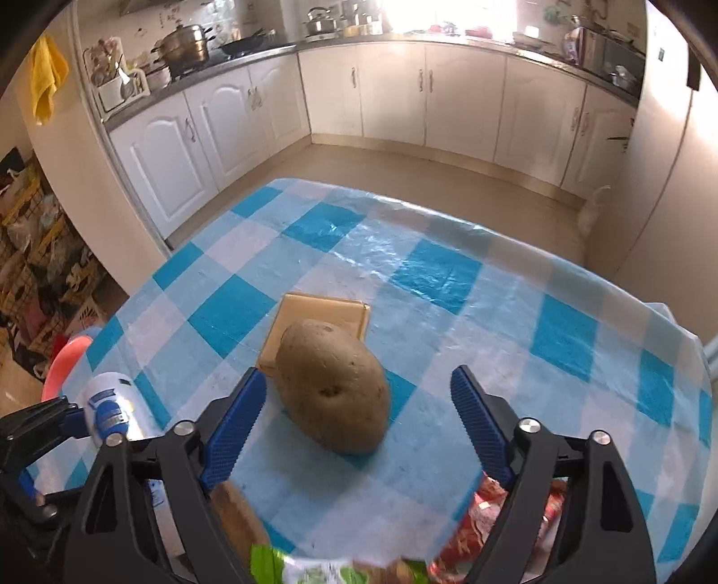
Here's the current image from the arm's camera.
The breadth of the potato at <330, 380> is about 7 centimetres.
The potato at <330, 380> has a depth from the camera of 12 centimetres.
